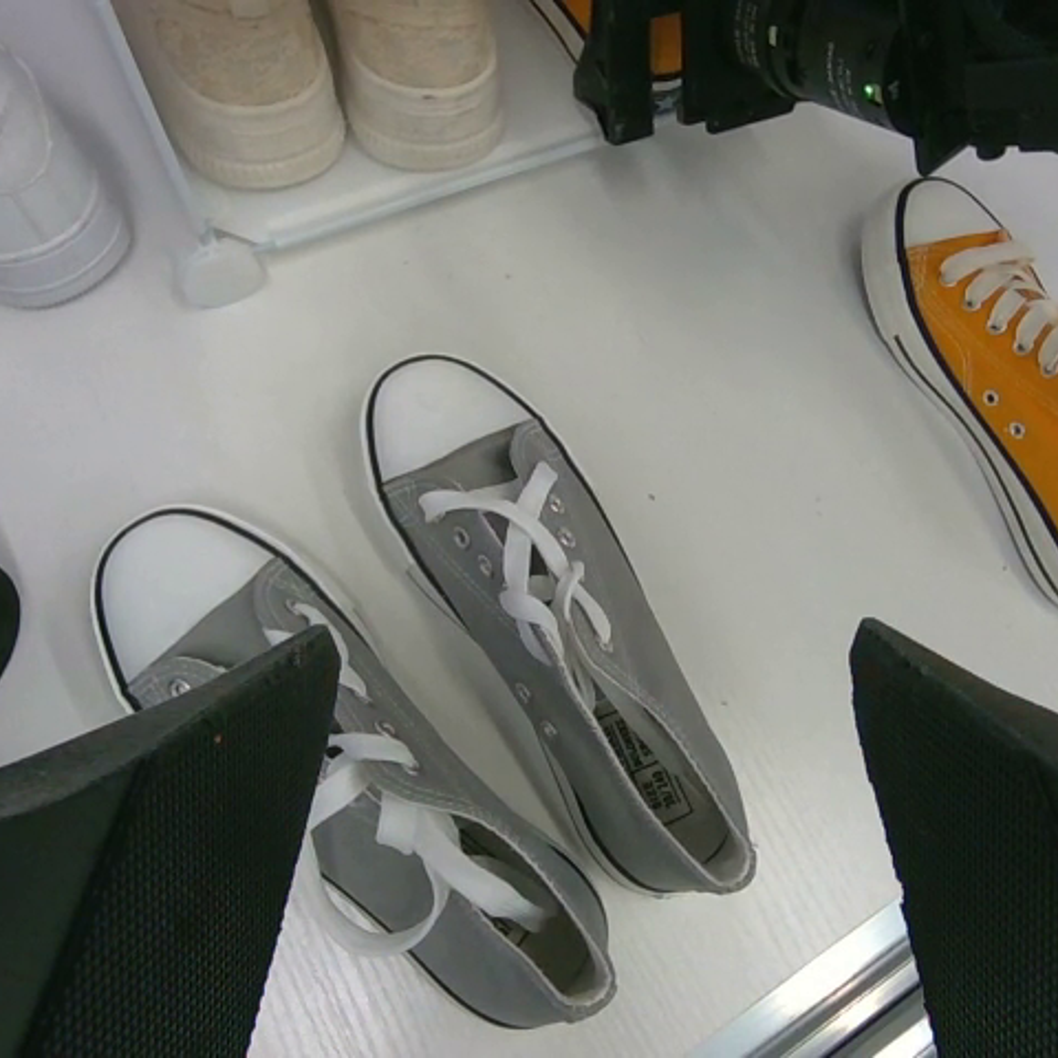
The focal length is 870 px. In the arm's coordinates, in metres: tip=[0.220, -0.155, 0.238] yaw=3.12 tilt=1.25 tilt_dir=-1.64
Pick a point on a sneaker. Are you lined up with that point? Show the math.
Sneaker: at (488, 505)
Spot straight below the gripper: (520, 775)
Offset right in the picture ≈ -0.019 m
Offset up in the picture ≈ 0.092 m
Picture right, in the arm's axes = (cos(yaw), sin(yaw)) = (cos(3.12), sin(3.12)) = (-1.000, 0.022)
Picture up, in the arm's axes = (-sin(yaw), cos(yaw)) = (-0.022, -1.000)
Move = offset right × picture right + offset up × picture up = -0.019 × (-1.000, 0.022) + 0.092 × (-0.022, -1.000) = (0.017, -0.092) m
New position = tip + move = (0.220, -0.155) + (0.017, -0.092) = (0.237, -0.247) m
Length of the move = √(0.017² + (-0.092)²) = 0.094 m
Lined up (within 0.02 m)? 0.094 ≥ 0.02, so no
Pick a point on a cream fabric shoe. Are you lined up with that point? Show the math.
Cream fabric shoe: at (419, 56)
Spot straight below the gripper: (520, 775)
Offset right in the picture ≈ -0.060 m
Offset up in the picture ≈ 0.305 m
Picture right, in the arm's axes = (cos(yaw), sin(yaw)) = (cos(3.12), sin(3.12)) = (-1.000, 0.022)
Picture up, in the arm's axes = (-sin(yaw), cos(yaw)) = (-0.022, -1.000)
Move = offset right × picture right + offset up × picture up = -0.060 × (-1.000, 0.022) + 0.305 × (-0.022, -1.000) = (0.053, -0.306) m
New position = tip + move = (0.220, -0.155) + (0.053, -0.306) = (0.273, -0.461) m
Length of the move = √(0.053² + (-0.306)²) = 0.311 m
Lined up (within 0.02 m)? 0.311 ≥ 0.02, so no
